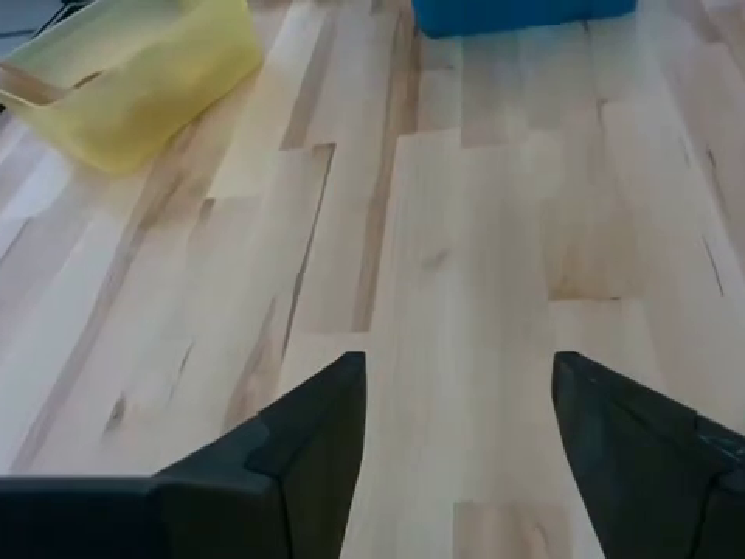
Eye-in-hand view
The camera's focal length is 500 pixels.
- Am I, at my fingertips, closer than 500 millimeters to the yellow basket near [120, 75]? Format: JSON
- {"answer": true}
